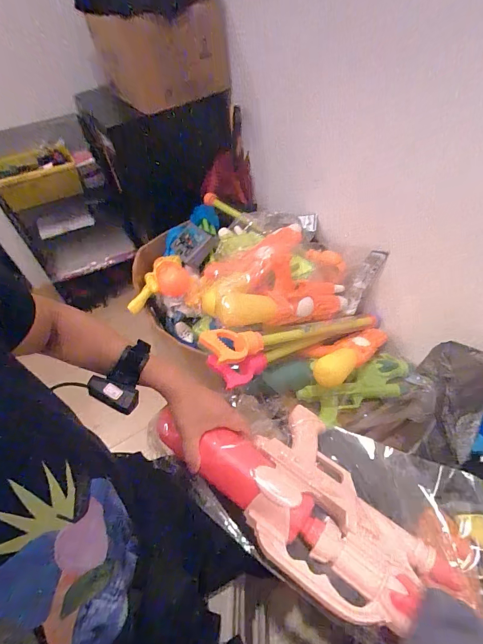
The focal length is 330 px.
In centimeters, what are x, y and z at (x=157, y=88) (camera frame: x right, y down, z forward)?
(-25.6, -71.2, 100.2)

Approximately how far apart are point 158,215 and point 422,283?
3.520 ft

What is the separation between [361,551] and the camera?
0.409 metres

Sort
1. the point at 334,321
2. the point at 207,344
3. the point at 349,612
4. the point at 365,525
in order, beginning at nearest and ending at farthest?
1. the point at 349,612
2. the point at 365,525
3. the point at 207,344
4. the point at 334,321

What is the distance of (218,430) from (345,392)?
1.443ft

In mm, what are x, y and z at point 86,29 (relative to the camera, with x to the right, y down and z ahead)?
(-475, -893, 1002)

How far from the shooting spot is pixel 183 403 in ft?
1.576

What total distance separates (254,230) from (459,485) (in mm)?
803

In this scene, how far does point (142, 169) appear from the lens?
4.231 ft

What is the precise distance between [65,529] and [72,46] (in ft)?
4.528

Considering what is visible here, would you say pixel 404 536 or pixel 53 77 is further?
pixel 53 77

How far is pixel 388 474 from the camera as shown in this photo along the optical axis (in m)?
0.517

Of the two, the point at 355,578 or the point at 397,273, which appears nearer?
the point at 355,578

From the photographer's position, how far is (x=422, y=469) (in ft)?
1.628

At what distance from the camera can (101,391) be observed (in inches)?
17.97

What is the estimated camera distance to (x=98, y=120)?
1171 mm

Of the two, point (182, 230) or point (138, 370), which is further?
point (182, 230)

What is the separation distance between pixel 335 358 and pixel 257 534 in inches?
16.59

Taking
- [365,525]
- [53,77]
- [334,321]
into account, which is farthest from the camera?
[53,77]

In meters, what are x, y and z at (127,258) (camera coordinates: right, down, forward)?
(-0.506, -0.283, 1.454)

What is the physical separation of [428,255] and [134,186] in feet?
3.635

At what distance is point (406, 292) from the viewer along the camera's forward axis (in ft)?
2.965

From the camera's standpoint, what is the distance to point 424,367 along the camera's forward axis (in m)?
0.639
